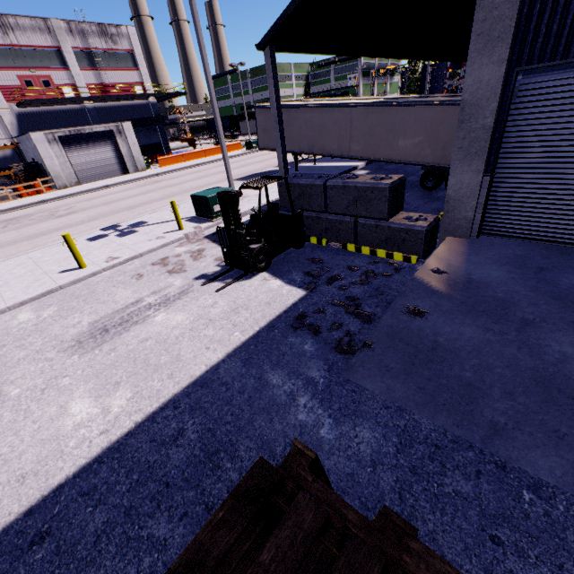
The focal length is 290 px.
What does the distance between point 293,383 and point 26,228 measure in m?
20.1

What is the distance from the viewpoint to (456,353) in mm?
4445

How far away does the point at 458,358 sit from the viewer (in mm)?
4379

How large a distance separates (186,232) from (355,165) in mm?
13313

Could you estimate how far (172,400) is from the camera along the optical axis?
458cm

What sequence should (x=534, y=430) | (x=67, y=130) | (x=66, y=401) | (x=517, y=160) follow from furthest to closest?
(x=67, y=130) → (x=517, y=160) → (x=66, y=401) → (x=534, y=430)

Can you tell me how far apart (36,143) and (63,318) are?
92.2 ft

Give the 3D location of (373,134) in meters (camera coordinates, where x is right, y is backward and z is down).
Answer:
(4.72, -15.66, -8.29)

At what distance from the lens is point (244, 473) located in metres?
3.51

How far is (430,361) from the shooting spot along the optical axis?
175 inches

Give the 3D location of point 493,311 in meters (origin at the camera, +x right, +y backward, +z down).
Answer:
(3.53, -4.90, 0.42)

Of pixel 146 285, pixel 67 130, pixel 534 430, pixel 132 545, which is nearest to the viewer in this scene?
pixel 132 545

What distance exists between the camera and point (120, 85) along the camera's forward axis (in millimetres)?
32906

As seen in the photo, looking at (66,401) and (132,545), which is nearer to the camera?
(132,545)

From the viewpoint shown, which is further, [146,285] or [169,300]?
[146,285]

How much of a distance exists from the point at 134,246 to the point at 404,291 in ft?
31.8

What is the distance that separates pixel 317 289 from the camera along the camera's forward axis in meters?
6.89

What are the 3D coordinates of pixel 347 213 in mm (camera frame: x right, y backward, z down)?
(1762, -8352, -2153)

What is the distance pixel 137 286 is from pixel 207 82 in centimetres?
845

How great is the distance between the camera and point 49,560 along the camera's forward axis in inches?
118

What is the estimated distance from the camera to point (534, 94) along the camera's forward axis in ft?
18.7

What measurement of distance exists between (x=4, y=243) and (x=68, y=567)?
17.3 meters

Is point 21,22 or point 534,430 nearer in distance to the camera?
point 534,430
